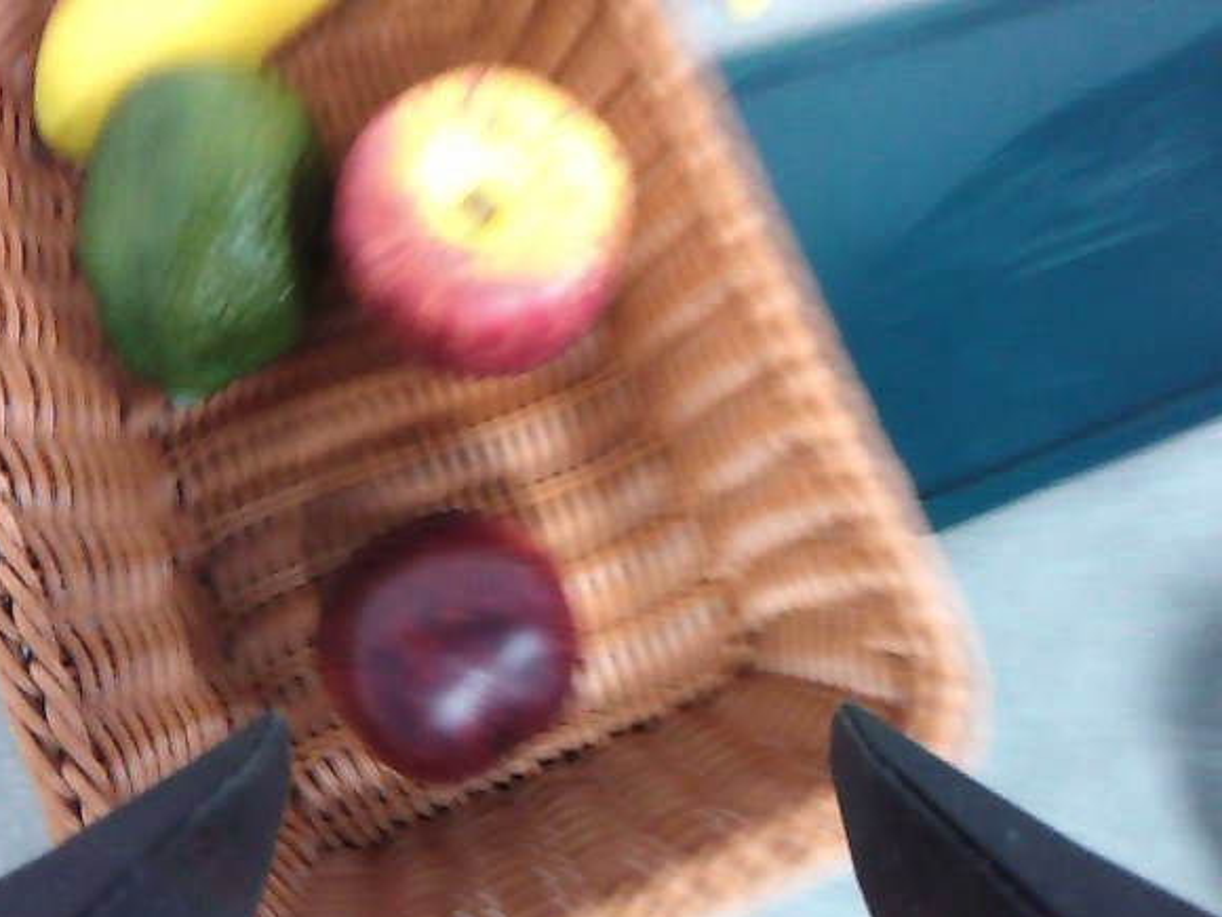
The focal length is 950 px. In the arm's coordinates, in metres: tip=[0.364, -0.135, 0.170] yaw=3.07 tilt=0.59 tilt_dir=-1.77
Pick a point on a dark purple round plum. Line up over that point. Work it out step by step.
Dark purple round plum: at (449, 644)
Going straight down, the gripper lands at: (536, 734)
Error right in the picture ≈ -0.018 m
Error up in the picture ≈ 0.019 m
Picture right, in the arm's axes = (cos(yaw), sin(yaw)) = (cos(3.07), sin(3.07)) = (-0.997, 0.072)
Picture up, in the arm's axes = (-sin(yaw), cos(yaw)) = (-0.072, -0.997)
Move = error right × picture right + error up × picture up = -0.018 × (-0.997, 0.072) + 0.019 × (-0.072, -0.997) = (0.017, -0.020) m
Target = tip + move = (0.364, -0.135) + (0.017, -0.020) = (0.381, -0.155) m
Length of the move = √(0.017² + (-0.020)²) = 0.026 m
Lined up before the move (within 0.02 m)? 0.026 ≥ 0.02, so no
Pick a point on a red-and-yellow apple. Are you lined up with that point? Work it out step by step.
Red-and-yellow apple: at (481, 209)
Going straight down, the gripper lands at: (536, 734)
Error right in the picture ≈ -0.012 m
Error up in the picture ≈ 0.112 m
Picture right, in the arm's axes = (cos(yaw), sin(yaw)) = (cos(3.07), sin(3.07)) = (-0.997, 0.072)
Picture up, in the arm's axes = (-sin(yaw), cos(yaw)) = (-0.072, -0.997)
Move = error right × picture right + error up × picture up = -0.012 × (-0.997, 0.072) + 0.112 × (-0.072, -0.997) = (0.004, -0.113) m
Target = tip + move = (0.364, -0.135) + (0.004, -0.113) = (0.368, -0.248) m
Length of the move = √(0.004² + (-0.113)²) = 0.113 m
Lined up (within 0.02 m)? 0.113 ≥ 0.02, so no
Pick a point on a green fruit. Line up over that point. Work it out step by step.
Green fruit: at (196, 222)
Going straight down, the gripper lands at: (536, 734)
Error right in the picture ≈ -0.075 m
Error up in the picture ≈ 0.113 m
Picture right, in the arm's axes = (cos(yaw), sin(yaw)) = (cos(3.07), sin(3.07)) = (-0.997, 0.072)
Picture up, in the arm's axes = (-sin(yaw), cos(yaw)) = (-0.072, -0.997)
Move = error right × picture right + error up × picture up = -0.075 × (-0.997, 0.072) + 0.113 × (-0.072, -0.997) = (0.067, -0.118) m
Target = tip + move = (0.364, -0.135) + (0.067, -0.118) = (0.431, -0.253) m
Length of the move = √(0.067² + (-0.118)²) = 0.136 m
Lined up before the move (within 0.02 m)? 0.136 ≥ 0.02, so no
